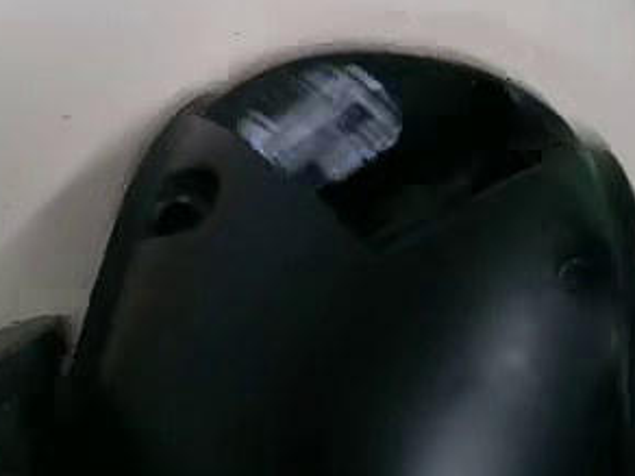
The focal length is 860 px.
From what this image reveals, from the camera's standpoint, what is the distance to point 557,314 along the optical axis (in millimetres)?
84

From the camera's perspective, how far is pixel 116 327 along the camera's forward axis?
8.7cm

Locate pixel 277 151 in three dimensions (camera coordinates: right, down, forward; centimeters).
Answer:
(-0.5, -1.0, 9.6)

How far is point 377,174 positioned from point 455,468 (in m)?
0.034

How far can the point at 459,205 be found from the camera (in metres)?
0.088

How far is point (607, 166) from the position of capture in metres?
0.099

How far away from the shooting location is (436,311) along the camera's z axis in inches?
3.20

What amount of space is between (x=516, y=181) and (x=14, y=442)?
55 millimetres

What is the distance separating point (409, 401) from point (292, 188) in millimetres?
25

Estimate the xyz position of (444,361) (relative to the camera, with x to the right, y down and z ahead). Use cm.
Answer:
(1.2, 1.2, 8.0)

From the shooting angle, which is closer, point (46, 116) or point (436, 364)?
point (436, 364)

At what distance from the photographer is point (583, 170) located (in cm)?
9.5

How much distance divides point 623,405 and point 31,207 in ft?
0.265

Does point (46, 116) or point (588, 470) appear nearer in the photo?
point (588, 470)

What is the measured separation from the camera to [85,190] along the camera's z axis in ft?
0.394

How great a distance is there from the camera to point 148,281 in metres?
0.088

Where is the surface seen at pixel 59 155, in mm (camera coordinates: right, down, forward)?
(-38, -12, 123)

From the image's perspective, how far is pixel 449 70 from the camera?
0.105 metres

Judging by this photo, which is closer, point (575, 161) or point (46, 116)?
point (575, 161)

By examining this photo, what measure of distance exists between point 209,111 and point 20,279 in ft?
0.120
